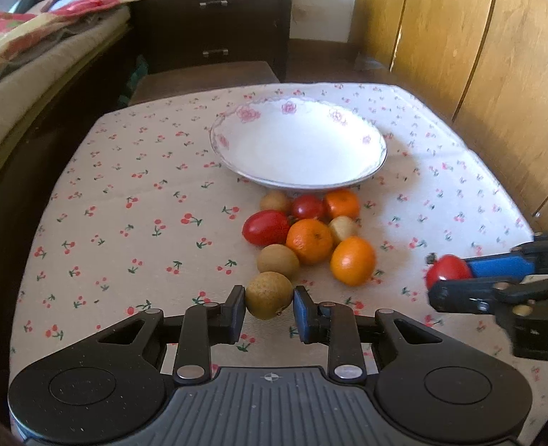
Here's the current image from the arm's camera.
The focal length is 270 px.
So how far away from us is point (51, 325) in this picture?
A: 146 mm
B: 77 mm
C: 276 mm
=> A
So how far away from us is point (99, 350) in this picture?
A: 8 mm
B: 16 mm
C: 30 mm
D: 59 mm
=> D
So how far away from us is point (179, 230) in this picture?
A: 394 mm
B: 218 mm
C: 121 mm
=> B
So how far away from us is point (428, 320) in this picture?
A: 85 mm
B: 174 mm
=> B
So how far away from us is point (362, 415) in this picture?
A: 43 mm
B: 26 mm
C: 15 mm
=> A
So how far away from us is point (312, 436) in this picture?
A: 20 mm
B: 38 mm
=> B
